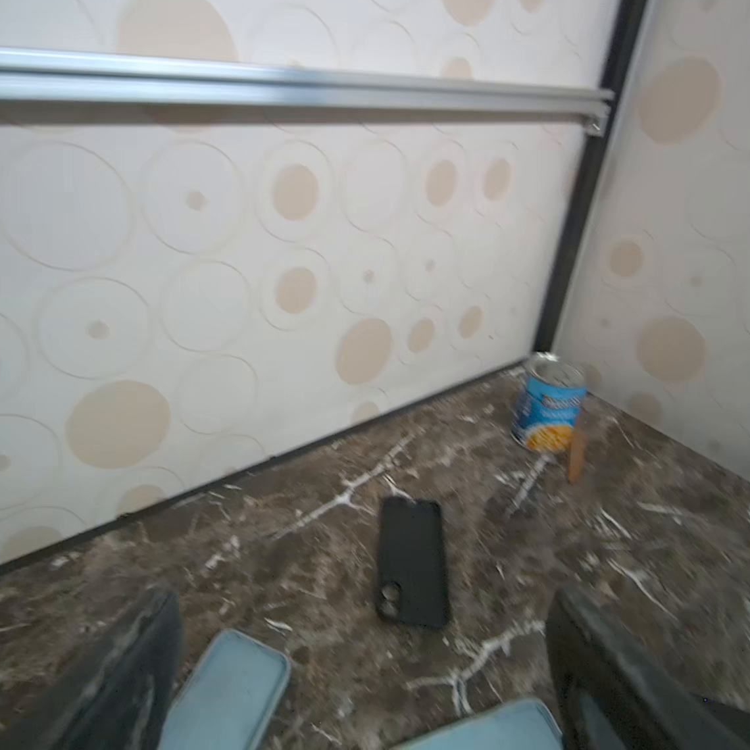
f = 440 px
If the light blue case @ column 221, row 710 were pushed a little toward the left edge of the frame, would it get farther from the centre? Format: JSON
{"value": "yes"}
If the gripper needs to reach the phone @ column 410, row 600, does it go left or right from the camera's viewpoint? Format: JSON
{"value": "right"}
